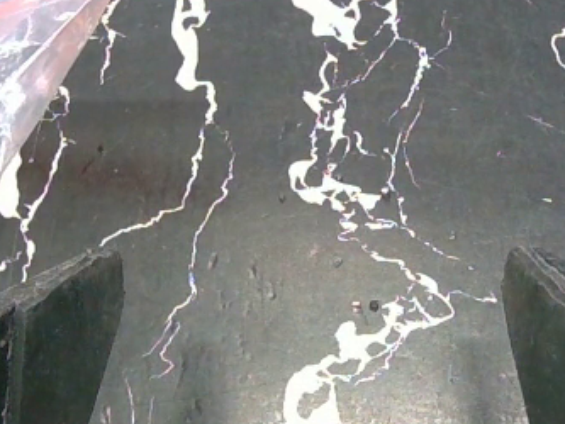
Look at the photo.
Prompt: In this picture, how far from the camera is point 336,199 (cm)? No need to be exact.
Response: 21 centimeters.

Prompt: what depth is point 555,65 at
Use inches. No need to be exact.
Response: 9 inches.

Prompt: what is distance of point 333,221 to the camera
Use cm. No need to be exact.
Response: 21 centimeters.

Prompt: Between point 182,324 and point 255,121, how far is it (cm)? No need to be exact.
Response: 7 centimeters.

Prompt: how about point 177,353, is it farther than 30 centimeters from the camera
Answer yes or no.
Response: No.

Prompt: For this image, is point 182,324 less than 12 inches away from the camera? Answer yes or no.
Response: Yes.

